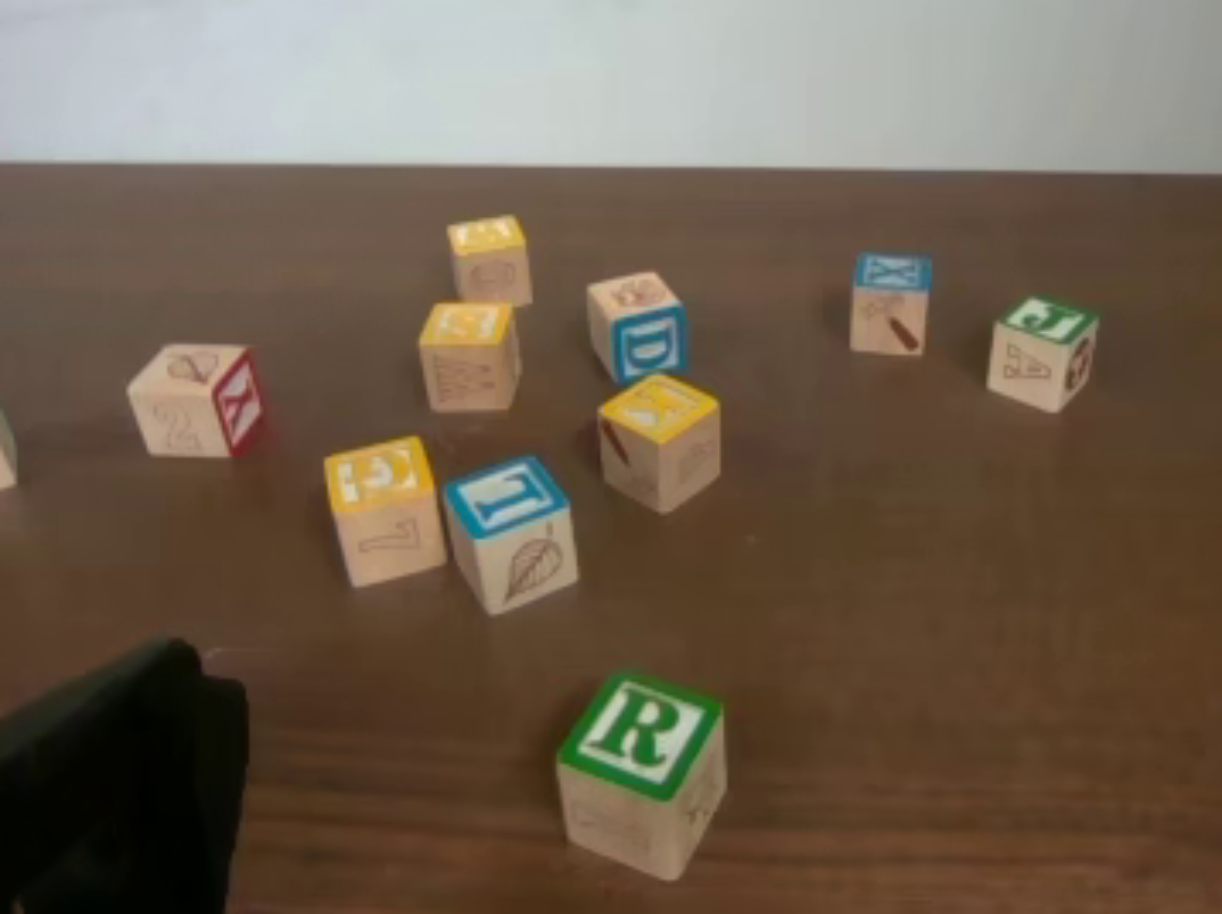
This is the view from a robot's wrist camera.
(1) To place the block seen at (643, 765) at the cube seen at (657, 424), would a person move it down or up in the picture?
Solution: up
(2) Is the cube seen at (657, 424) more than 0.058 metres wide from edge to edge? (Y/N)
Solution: N
